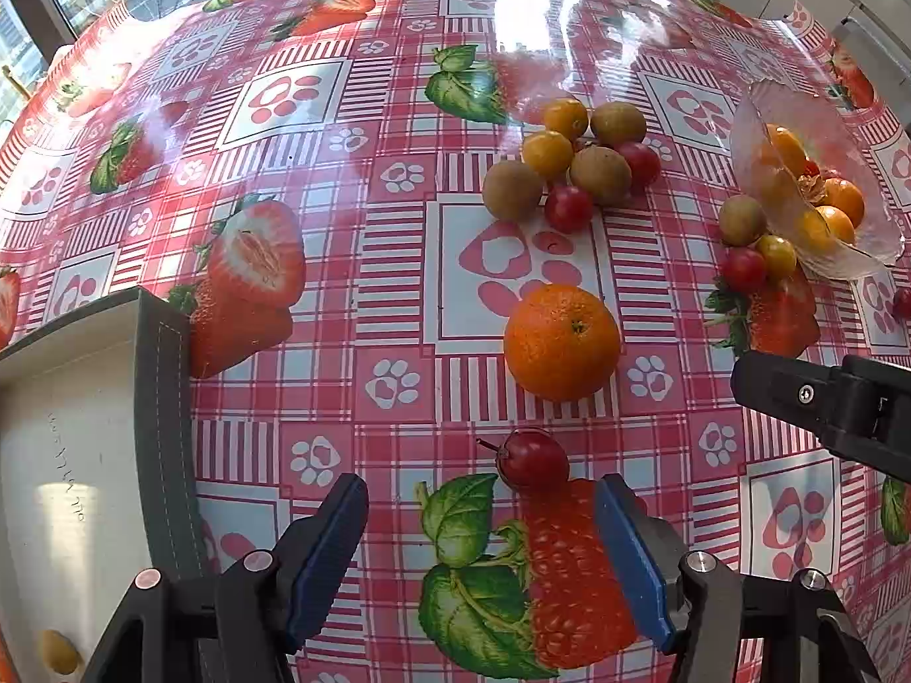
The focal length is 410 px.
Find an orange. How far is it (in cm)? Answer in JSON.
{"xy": [560, 340], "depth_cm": 12.0}
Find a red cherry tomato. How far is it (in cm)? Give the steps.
Pixel: (533, 458)
Edge pixels: (497, 466), (567, 455)
Apparent span = √((567 − 497)² + (466 − 455)²) = 71 px
Physical span ≈ 2.2 cm
Depth = focal length × physical span ÷ apparent span = 410 × 2.2 ÷ 71 = 12.7 cm
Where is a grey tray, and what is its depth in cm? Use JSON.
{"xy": [158, 397], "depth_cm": 11.8}
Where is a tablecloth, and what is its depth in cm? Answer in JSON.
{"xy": [371, 293], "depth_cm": 15.4}
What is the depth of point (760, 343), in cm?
15.8
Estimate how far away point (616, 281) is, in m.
0.160
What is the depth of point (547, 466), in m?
0.123
